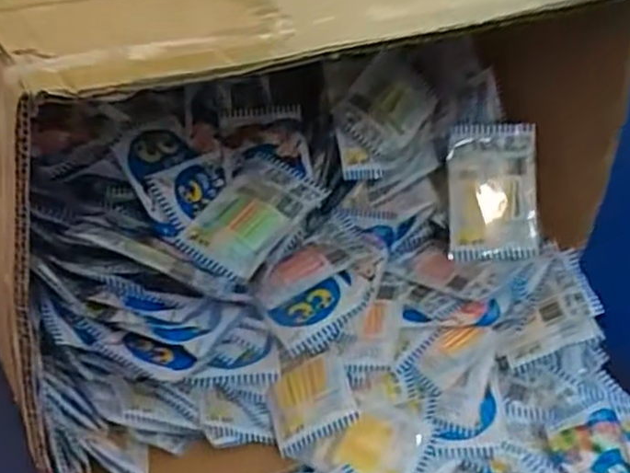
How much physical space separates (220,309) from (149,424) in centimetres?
9.9

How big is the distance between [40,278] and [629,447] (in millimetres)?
413

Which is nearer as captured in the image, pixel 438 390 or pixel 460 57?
pixel 438 390

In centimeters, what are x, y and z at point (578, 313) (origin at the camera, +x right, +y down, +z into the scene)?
(18.4, 5.5, 51.7)

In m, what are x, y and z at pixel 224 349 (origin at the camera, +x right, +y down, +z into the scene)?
(-0.064, 0.080, 0.498)

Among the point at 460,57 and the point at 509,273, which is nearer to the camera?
the point at 509,273

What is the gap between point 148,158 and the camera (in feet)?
1.703

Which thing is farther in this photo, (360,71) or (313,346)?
(360,71)

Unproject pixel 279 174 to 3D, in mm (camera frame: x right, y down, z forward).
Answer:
(-26, -45, 519)

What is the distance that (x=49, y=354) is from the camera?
1.618 feet

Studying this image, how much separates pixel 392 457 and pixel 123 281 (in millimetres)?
223

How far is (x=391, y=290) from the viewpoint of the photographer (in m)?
0.553

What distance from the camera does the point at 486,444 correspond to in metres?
0.500

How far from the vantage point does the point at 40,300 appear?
0.461 meters

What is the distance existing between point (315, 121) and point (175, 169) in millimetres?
122

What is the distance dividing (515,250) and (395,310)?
0.342 ft

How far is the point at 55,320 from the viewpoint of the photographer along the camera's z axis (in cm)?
47.2

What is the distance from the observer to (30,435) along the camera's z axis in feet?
1.273

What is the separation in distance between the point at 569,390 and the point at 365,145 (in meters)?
0.238

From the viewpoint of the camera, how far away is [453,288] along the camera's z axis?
53.2cm

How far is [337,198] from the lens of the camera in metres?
0.587
